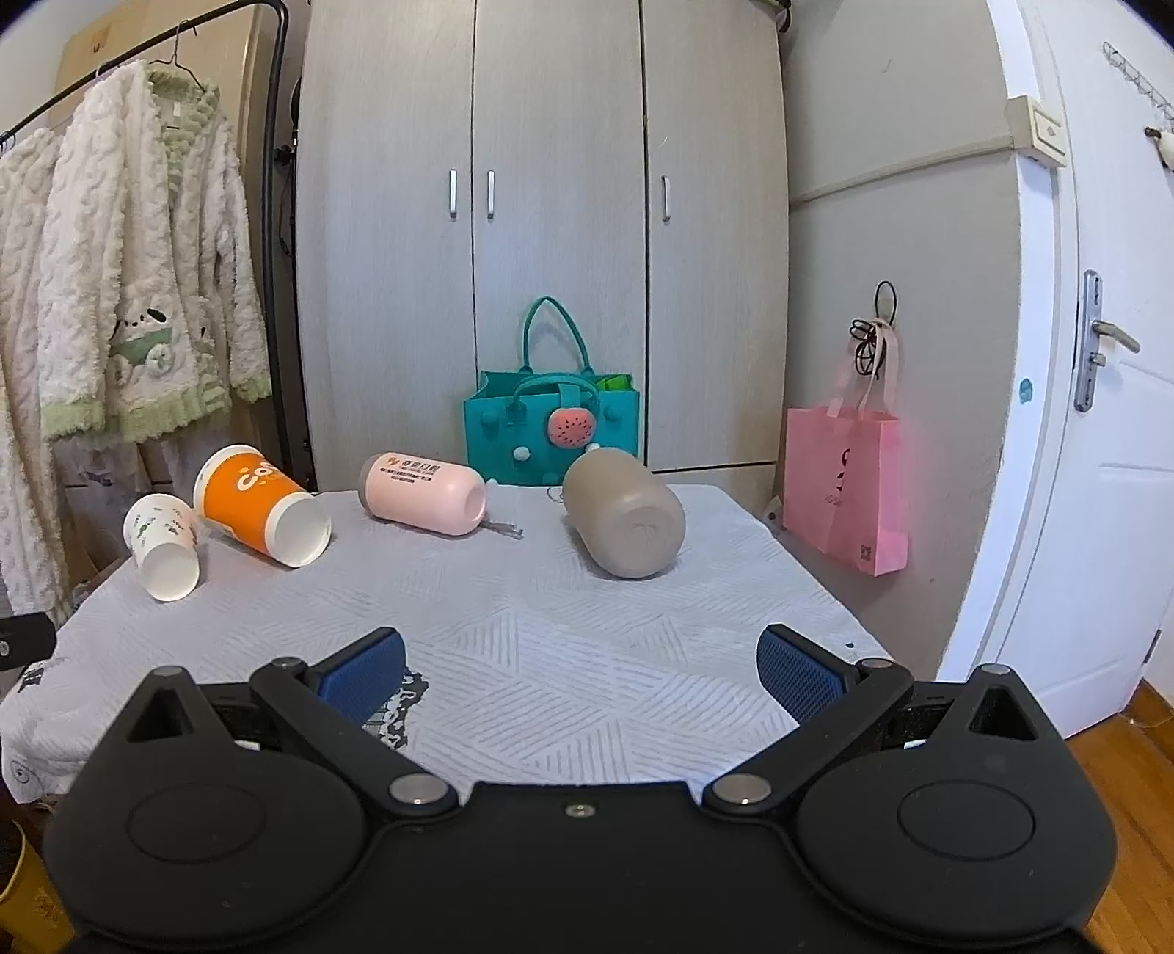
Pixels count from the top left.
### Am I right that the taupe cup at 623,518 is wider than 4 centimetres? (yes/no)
Yes.

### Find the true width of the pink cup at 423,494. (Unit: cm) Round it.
6 centimetres.

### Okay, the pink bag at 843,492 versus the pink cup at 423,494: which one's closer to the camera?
The pink cup.

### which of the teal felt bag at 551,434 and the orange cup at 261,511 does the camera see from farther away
The teal felt bag.

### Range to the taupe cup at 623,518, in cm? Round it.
38 centimetres.

